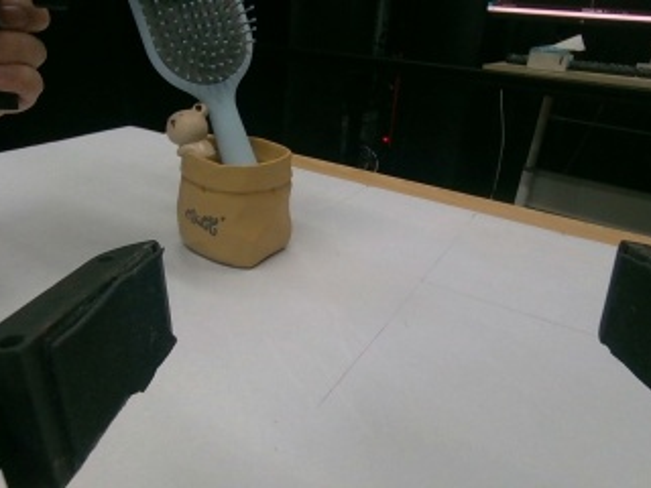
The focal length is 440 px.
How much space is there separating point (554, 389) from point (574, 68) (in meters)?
1.267

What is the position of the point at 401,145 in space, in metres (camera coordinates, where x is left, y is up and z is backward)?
(-0.330, 0.425, -1.893)

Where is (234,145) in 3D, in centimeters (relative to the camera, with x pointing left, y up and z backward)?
(6.4, 7.0, -31.7)

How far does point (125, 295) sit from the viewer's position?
7.4 centimetres

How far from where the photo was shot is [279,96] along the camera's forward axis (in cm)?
157.4

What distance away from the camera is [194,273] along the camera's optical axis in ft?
1.023

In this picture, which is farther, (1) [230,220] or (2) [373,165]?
(2) [373,165]

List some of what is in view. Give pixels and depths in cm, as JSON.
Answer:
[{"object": "cup", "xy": [228, 208], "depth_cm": 29.6}, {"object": "hairbrush", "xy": [202, 39], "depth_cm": 29.7}]

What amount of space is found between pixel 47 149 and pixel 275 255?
0.386m

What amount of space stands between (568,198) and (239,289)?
63.23 inches

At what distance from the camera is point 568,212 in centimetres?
158.7

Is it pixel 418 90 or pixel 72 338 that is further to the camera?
pixel 418 90

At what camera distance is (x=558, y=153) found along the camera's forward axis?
5.100 ft

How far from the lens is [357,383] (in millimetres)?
223

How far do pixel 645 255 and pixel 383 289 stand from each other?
22.8cm

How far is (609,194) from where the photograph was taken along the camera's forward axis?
4.900 feet

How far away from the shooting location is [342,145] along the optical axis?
1878 mm

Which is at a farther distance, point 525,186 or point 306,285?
point 525,186
